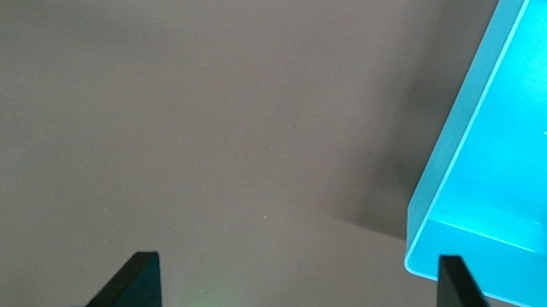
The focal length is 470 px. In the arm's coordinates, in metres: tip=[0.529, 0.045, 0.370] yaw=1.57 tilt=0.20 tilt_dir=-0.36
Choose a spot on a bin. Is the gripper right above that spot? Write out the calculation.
Bin: pixel (479, 91)
Going straight down, the gripper lands at: (346, 45)
Gap right in the picture ≈ 0.128 m
Gap up in the picture ≈ -0.026 m
Picture right, in the arm's axes = (cos(yaw), sin(yaw)) = (cos(1.57), sin(1.57)) = (0.001, 1.000)
Picture up, in the arm's axes = (-sin(yaw), cos(yaw)) = (-1.000, 0.001)
Move = gap right × picture right + gap up × picture up = 0.128 × (0.001, 1.000) + (-0.026) × (-1.000, 0.001) = (0.026, 0.128) m
New position = tip + move = (0.529, 0.045) + (0.026, 0.128) = (0.555, 0.173) m
Distance to move = √(0.026² + 0.128²) = 0.131 m
Lined up (within 0.02 m)? 0.131 ≥ 0.02, so no
